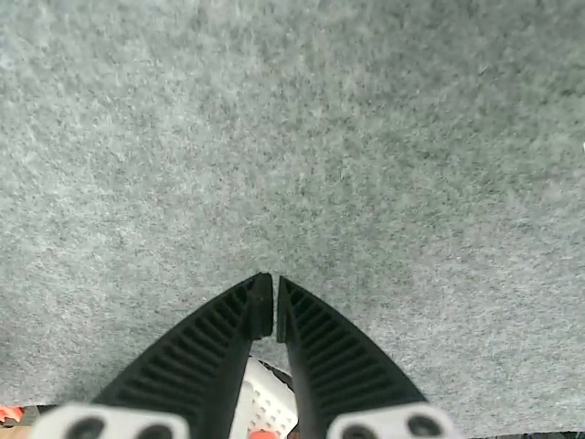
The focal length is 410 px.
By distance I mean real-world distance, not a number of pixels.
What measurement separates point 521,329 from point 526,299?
0.91 inches

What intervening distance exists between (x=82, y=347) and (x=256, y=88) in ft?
0.69

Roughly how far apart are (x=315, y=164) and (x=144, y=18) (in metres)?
0.09

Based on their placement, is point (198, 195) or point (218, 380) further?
point (198, 195)

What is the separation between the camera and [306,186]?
0.19m

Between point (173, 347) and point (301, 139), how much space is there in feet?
0.35

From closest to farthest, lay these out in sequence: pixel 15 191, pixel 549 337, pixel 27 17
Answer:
pixel 27 17, pixel 15 191, pixel 549 337

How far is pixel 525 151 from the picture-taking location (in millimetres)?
172

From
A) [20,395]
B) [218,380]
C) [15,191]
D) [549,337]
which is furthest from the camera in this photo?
[20,395]

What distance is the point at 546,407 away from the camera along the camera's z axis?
0.27 m

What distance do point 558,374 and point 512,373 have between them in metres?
0.03

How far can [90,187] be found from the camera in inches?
7.87

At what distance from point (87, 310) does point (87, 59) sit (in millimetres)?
150

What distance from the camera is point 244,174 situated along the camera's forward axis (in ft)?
0.62

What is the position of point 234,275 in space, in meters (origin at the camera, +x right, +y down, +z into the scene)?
(-0.036, 0.030, 0.222)

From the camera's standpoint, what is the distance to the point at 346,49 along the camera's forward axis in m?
0.16

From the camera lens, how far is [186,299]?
0.23m

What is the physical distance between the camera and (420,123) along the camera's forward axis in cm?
16.9

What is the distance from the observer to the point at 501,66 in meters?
0.15

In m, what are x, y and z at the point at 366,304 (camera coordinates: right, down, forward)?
(0.036, 0.046, 0.227)

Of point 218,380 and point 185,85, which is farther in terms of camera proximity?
point 185,85

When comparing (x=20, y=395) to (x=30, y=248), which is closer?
(x=30, y=248)

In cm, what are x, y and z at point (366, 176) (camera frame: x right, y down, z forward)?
(2.9, -1.9, 18.4)
